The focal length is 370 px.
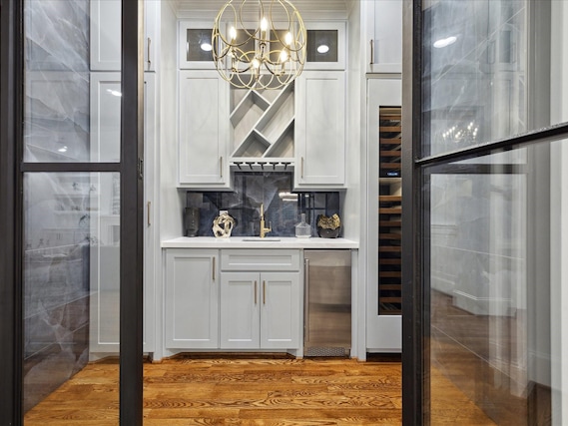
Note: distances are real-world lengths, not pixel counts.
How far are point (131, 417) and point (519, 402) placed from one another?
0.89 m

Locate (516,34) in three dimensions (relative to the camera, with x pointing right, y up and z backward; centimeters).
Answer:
(46, 35, -75)

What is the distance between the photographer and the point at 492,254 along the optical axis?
2.64 feet

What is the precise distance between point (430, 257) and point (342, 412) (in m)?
1.40

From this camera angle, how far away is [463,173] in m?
0.86

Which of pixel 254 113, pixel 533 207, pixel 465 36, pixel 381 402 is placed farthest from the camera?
pixel 254 113

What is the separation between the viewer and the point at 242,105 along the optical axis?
3.16m

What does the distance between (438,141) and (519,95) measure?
224 mm

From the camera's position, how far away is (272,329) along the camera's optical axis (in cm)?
278

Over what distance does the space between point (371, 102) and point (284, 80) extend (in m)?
0.79

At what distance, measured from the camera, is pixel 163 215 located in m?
2.75

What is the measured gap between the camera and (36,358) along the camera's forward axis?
994 mm

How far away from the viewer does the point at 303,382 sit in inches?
92.8

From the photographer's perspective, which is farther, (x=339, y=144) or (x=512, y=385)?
(x=339, y=144)

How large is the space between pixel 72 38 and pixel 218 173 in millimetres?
2025

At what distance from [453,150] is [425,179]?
0.35 feet

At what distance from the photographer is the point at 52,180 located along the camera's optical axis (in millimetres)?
984

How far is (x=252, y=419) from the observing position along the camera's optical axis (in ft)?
6.20

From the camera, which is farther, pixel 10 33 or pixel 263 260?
pixel 263 260

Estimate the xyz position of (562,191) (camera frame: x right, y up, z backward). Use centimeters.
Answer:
(46, 4, -63)

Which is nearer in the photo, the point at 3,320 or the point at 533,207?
the point at 533,207

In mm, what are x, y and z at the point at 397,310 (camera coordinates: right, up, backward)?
(826, -712, -2752)

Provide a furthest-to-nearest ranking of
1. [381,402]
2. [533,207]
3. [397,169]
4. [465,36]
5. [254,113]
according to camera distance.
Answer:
1. [254,113]
2. [397,169]
3. [381,402]
4. [465,36]
5. [533,207]
